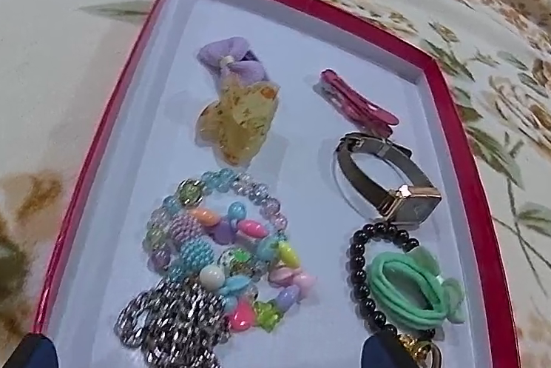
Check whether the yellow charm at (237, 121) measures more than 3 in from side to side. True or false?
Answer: false
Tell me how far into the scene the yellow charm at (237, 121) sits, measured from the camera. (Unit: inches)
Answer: The depth is 8.4 in.
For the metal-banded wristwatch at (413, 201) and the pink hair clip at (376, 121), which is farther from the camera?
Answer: My answer is the pink hair clip.
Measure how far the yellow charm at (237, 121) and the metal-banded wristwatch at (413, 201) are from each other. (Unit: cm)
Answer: It comes to 10.2 cm.
